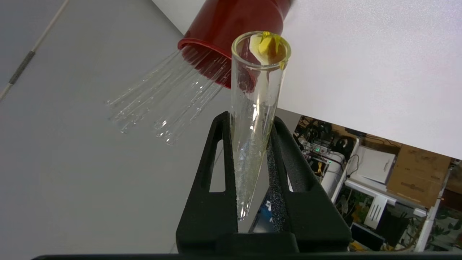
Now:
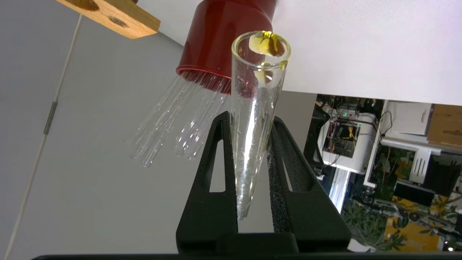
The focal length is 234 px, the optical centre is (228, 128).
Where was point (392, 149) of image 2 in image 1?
[353, 192]
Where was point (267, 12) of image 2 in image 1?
[282, 9]
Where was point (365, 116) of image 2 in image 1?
[335, 155]
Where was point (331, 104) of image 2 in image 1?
[306, 137]
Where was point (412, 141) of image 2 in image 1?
[372, 187]
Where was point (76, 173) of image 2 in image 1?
[35, 137]
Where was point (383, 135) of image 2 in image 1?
[348, 176]
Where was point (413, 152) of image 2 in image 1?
[372, 198]
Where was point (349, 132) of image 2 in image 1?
[318, 167]
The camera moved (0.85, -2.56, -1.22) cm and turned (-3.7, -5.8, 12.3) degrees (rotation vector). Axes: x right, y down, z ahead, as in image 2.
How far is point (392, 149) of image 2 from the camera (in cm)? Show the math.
Match in image 1: (353, 192)
Lens distortion: small
With the camera's turn undone = (353, 192) rotated by (3.7, 5.8, -12.3) degrees = (393, 148)
Shift in x = 393 - 392 = 1 px, too small to triangulate
Depth ≈ 270.2 cm
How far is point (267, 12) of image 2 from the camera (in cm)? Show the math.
Match in image 1: (282, 9)
Lens distortion: small
With the camera's turn undone = (282, 9) rotated by (3.7, 5.8, -12.3) degrees = (280, -26)
Shift in y = -26 - 12 = -38 px
Pixels from centre = -26 - 128 = -154 px
Depth = (focal length · move down - pixels from centre · move ahead) / shift = (234 · (-2.56) - (-154) · (-1.22)) / (-38) = (-599.04 - 187.88) / (-38) = -786.92 / (-38) = 20.7 cm
